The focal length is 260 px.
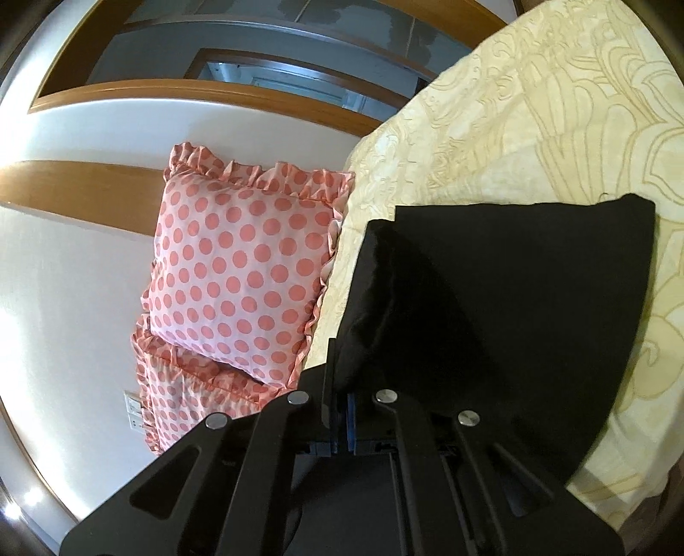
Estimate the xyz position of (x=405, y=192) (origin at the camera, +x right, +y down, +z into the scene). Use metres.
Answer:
(0.054, -0.073, 0.212)

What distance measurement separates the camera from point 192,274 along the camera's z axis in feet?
1.390

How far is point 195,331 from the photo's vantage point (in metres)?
0.446

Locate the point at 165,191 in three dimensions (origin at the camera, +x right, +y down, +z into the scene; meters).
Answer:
(-0.362, -0.176, 0.430)

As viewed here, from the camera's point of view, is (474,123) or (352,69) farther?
(352,69)

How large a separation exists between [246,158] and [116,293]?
512mm

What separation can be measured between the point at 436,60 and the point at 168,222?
4.240 feet

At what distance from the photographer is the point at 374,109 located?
2.252m

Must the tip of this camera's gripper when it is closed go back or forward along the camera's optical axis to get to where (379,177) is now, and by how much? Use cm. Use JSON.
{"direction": "forward", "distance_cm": 14.6}

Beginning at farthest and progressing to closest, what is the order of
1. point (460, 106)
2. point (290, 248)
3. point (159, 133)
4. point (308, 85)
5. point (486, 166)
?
1. point (308, 85)
2. point (159, 133)
3. point (290, 248)
4. point (460, 106)
5. point (486, 166)

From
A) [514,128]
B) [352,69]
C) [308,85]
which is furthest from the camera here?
[308,85]

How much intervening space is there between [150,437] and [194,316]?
2.009ft

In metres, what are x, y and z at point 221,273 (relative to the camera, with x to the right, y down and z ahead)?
(-0.206, -0.007, 0.419)

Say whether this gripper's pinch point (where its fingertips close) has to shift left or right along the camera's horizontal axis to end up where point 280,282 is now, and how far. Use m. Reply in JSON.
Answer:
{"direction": "left", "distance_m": 0.100}

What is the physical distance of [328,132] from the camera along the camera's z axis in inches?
22.61

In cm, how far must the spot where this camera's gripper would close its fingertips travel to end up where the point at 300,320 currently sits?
32.9

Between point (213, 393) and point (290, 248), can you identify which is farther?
point (213, 393)

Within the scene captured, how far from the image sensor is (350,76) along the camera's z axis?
1.734 m

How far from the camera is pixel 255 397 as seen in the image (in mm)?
538

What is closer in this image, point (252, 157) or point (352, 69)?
point (252, 157)

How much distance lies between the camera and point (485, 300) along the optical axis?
0.108 m

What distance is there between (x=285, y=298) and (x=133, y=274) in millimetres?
462

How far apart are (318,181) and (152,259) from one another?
0.458 m

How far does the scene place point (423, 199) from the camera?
0.588ft

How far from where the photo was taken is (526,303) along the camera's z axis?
0.284ft

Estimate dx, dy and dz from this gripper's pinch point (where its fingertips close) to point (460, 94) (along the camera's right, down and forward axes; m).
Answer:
(0.087, -0.172, 0.016)

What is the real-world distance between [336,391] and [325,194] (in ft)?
1.325
